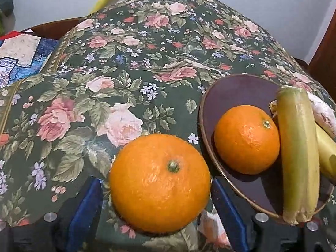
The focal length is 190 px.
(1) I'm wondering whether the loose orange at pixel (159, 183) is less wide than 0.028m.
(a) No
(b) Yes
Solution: a
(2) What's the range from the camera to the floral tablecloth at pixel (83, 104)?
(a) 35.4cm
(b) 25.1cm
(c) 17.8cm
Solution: c
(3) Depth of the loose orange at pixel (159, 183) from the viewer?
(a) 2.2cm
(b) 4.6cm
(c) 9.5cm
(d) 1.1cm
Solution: c
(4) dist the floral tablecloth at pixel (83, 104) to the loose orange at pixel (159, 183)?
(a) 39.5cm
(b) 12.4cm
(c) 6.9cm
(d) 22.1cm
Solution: b
